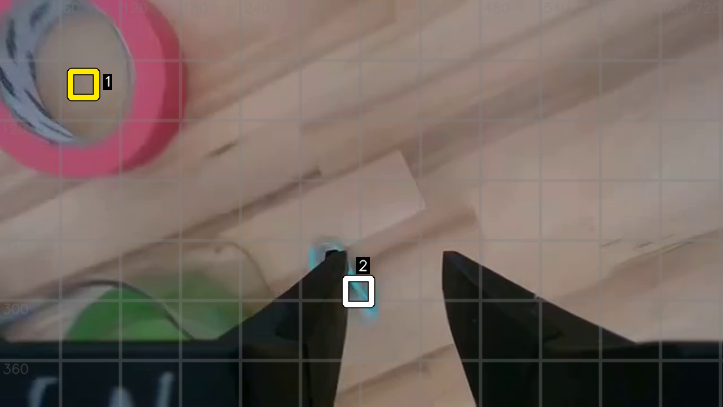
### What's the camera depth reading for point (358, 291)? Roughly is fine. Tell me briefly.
The depth is 24 cm.

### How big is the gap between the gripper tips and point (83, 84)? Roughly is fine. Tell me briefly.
Around 24 cm, I'd say.

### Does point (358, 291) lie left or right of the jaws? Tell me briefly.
Should be left.

